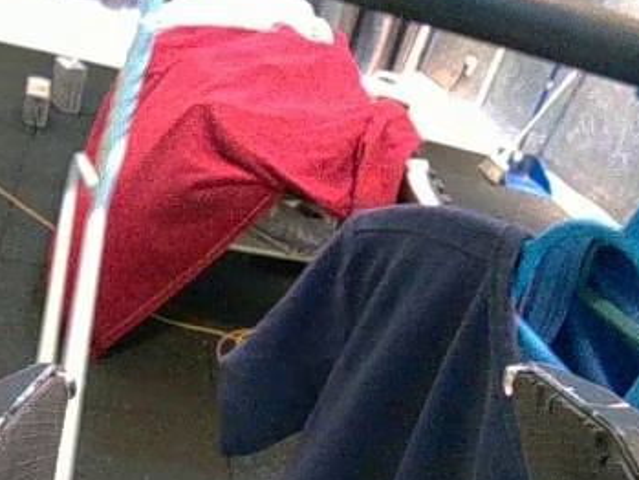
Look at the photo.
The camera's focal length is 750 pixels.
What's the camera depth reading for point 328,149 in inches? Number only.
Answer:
54.1
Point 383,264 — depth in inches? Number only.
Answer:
14.3
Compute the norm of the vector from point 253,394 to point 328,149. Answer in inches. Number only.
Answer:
38.1
